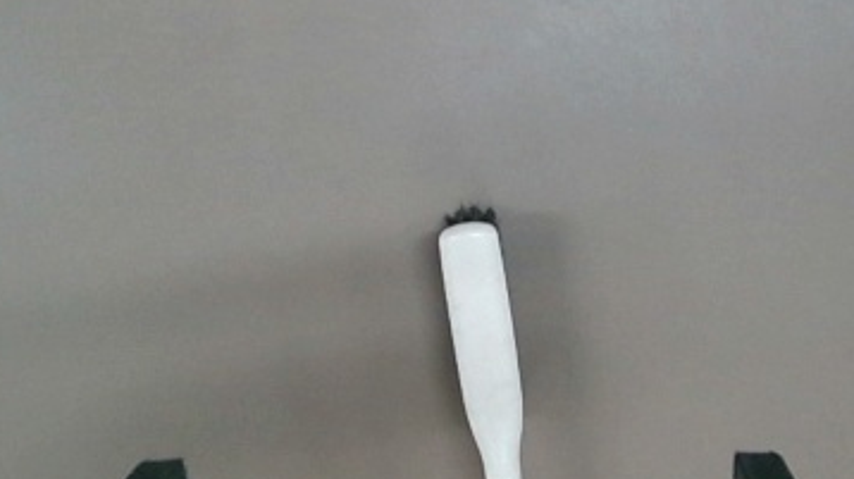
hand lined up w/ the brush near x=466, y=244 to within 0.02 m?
no
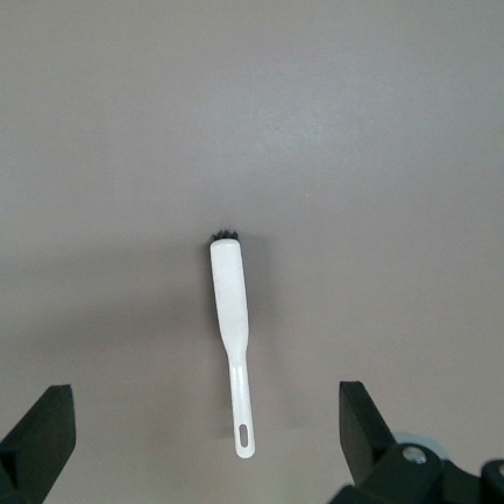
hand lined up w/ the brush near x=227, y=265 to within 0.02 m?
no
